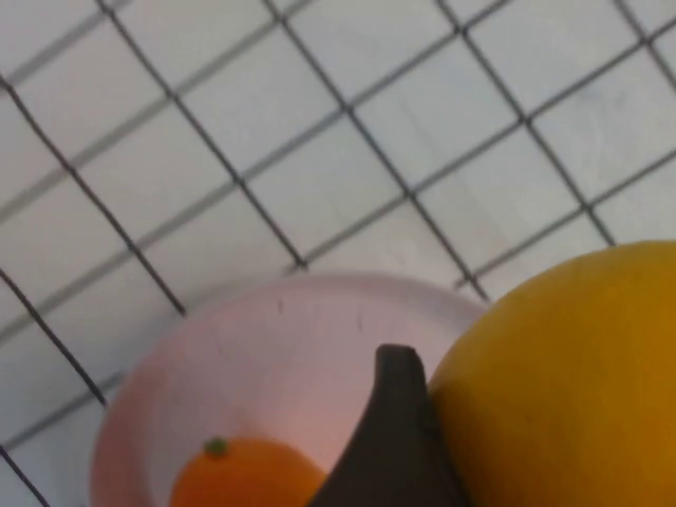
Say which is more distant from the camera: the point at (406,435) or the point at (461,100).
the point at (461,100)
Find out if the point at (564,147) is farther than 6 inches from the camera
yep
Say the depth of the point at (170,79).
about 9 inches
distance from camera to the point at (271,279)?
about 10 inches
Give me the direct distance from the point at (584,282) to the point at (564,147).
about 6 inches
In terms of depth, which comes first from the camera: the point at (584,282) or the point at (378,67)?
the point at (584,282)
